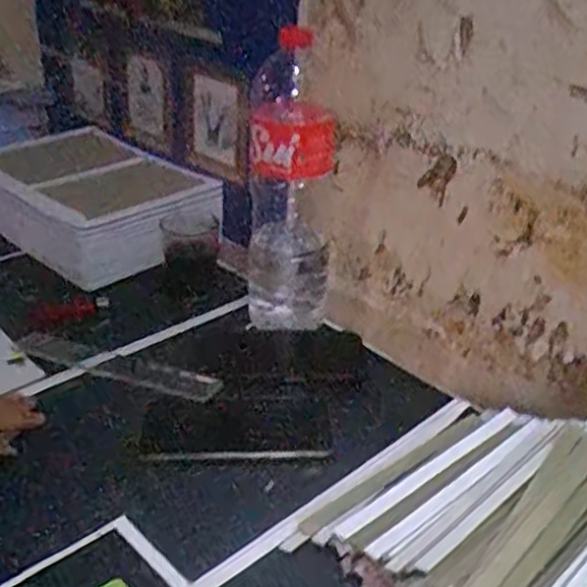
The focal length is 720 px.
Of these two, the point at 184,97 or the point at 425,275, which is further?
the point at 184,97

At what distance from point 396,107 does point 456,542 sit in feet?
1.384

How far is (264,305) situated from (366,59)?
282 millimetres

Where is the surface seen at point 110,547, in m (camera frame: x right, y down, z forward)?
(-0.132, 0.183, 0.526)

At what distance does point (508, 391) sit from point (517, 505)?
0.751 feet

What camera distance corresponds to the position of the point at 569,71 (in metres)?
0.602

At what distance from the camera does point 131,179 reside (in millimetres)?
1019

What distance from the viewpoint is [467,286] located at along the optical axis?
73.8 centimetres

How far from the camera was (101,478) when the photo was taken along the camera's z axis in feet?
2.055

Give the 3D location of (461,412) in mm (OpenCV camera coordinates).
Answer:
(159, 113, 677)

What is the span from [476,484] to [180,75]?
0.599 metres

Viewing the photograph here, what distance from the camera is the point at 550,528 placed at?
1.630 feet

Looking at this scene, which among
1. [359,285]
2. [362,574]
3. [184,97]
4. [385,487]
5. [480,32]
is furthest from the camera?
[184,97]

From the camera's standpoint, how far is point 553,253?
66.2cm

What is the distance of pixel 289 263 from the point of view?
0.747m

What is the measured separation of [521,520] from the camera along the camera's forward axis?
1.659 ft

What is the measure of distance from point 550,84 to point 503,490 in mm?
348

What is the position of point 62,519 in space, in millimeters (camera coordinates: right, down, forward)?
(-187, 183, 590)

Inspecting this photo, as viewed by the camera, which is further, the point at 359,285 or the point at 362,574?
the point at 359,285

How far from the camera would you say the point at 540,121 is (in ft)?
2.080

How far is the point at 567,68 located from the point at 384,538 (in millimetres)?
413

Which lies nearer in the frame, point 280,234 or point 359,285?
point 280,234

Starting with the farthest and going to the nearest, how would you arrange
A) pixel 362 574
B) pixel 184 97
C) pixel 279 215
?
pixel 184 97 > pixel 279 215 > pixel 362 574
